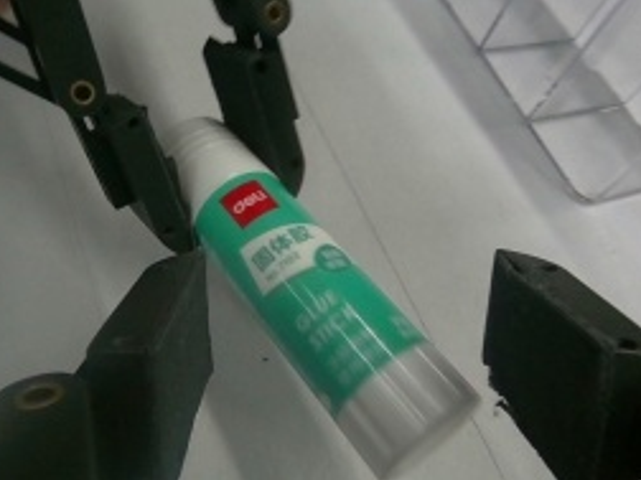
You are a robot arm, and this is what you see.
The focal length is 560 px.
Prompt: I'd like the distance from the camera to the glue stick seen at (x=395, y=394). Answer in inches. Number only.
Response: 4.0

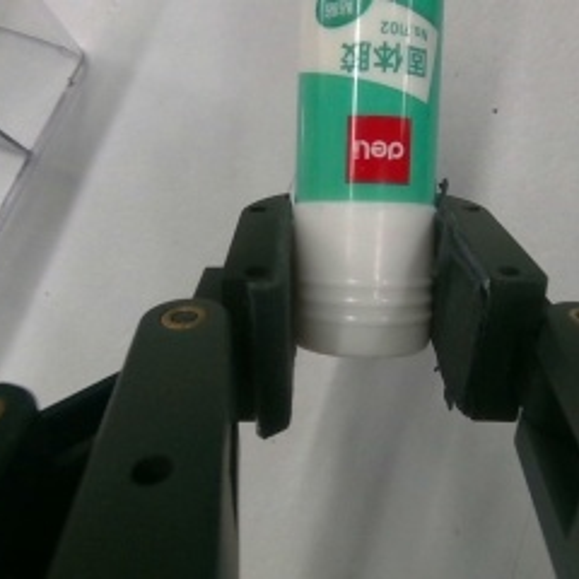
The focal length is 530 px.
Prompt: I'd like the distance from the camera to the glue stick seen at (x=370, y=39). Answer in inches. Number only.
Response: 3.3

